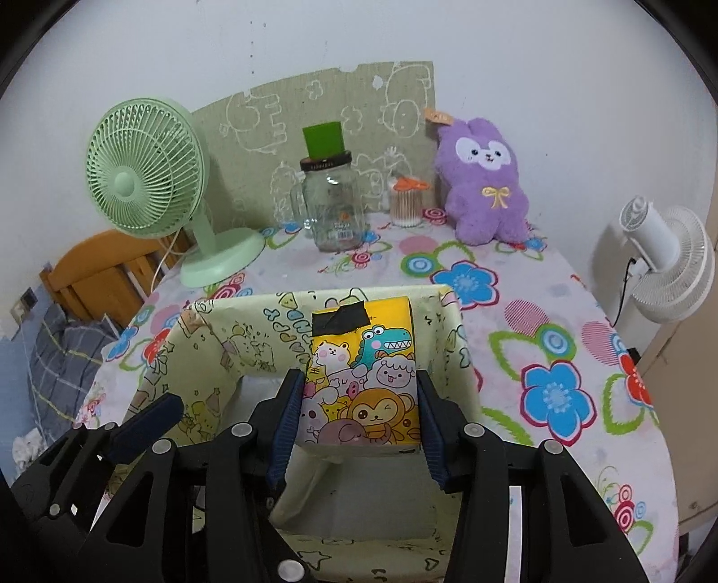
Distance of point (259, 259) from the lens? 43.1 centimeters.
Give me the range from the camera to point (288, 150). 42.6 centimeters.
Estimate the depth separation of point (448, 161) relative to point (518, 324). 10.5 centimeters.
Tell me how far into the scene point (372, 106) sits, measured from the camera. 37.1 centimeters.
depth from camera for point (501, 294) 28.5 centimeters.
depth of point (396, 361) 11.1 centimeters.
